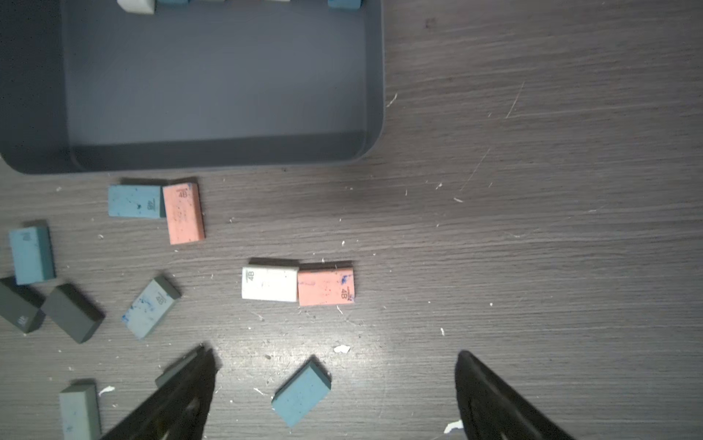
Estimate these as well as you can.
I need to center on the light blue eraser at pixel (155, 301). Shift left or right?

left

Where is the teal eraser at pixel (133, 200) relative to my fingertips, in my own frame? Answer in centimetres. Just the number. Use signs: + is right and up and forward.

[-17.3, +1.1, +12.4]

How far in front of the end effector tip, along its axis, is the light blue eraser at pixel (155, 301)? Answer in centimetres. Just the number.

9.2

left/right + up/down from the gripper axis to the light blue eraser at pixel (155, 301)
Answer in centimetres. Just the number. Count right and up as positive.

[-15.7, -6.0]

